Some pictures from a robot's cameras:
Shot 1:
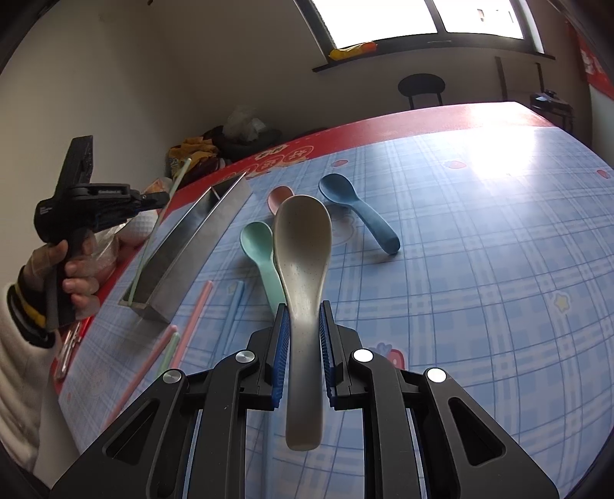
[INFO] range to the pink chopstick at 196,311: 0.221 m
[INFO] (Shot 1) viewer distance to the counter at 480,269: 0.135 m
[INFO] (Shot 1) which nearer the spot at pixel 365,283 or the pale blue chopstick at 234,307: the spot at pixel 365,283
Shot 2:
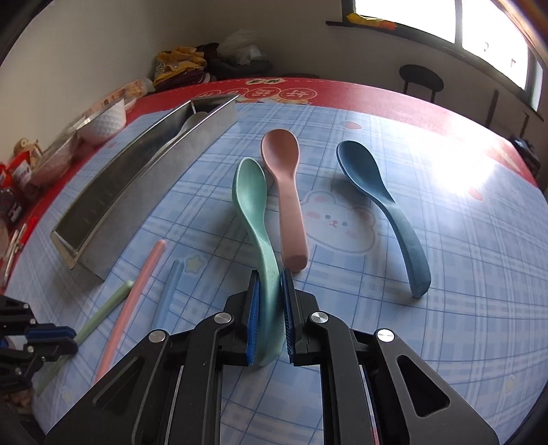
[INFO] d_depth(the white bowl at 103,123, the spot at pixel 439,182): 0.153 m
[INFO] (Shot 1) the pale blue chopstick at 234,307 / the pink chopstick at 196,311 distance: 0.051 m
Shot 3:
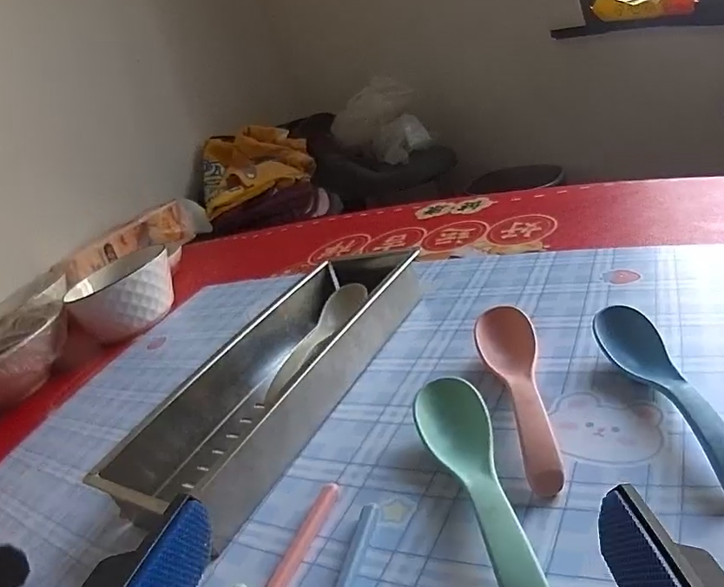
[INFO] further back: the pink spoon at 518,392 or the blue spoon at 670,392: the pink spoon
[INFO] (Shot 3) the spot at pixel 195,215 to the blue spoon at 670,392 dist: 0.931 m
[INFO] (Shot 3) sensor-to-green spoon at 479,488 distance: 0.205 m
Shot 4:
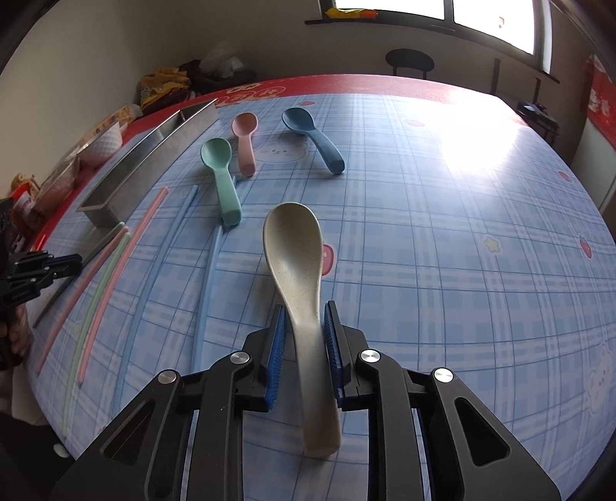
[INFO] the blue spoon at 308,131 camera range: 0.227 m
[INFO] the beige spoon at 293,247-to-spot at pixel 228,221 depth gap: 0.039 m
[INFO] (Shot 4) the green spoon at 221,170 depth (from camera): 0.203 m
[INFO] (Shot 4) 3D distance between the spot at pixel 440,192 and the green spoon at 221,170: 0.197 m
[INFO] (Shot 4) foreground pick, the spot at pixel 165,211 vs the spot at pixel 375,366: the spot at pixel 375,366
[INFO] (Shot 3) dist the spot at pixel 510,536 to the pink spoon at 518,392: 0.089 m
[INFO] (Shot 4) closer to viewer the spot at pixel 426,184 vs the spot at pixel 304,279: the spot at pixel 304,279
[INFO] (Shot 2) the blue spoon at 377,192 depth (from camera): 0.150 m
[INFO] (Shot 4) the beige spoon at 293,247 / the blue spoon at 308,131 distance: 0.154 m
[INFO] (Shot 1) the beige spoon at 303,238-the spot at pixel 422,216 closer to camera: the beige spoon at 303,238
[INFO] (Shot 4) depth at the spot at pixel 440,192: 0.175 m
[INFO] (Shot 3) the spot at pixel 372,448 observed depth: 0.282 m
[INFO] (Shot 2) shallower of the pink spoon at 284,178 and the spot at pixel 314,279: the spot at pixel 314,279
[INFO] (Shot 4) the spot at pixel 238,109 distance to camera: 0.378 m
